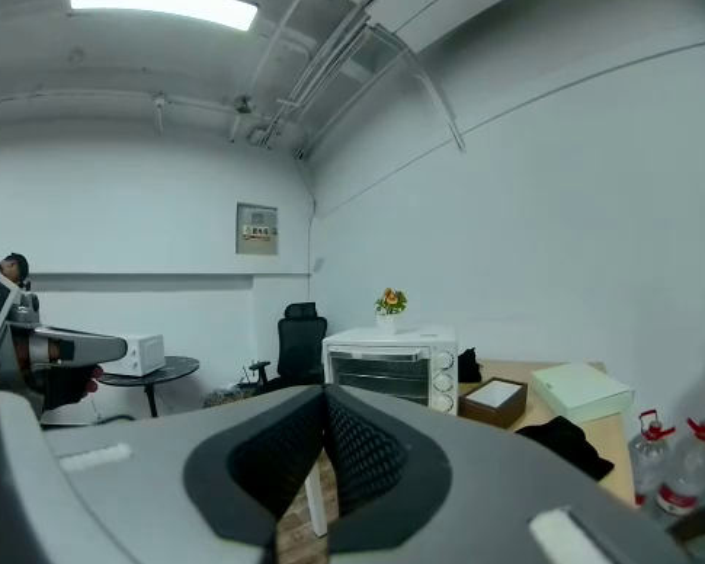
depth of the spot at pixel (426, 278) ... 1466 millimetres.
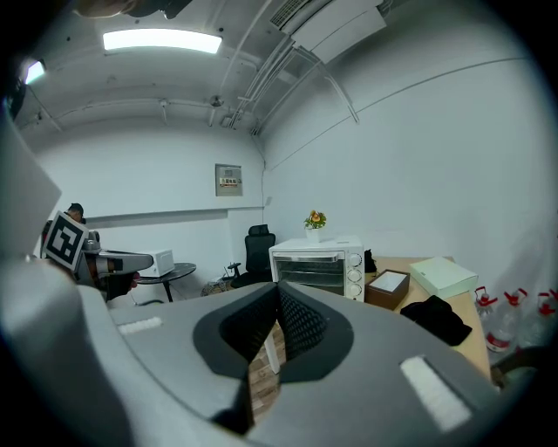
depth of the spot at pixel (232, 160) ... 2076 millimetres.
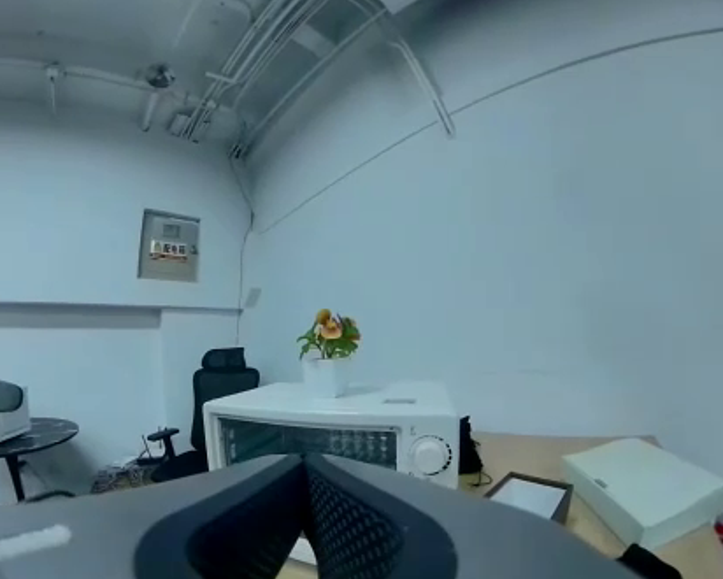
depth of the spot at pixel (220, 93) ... 1628 millimetres.
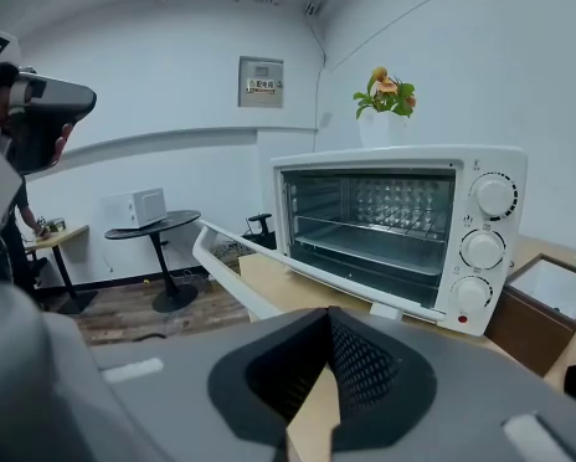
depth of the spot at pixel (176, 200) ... 1784 millimetres.
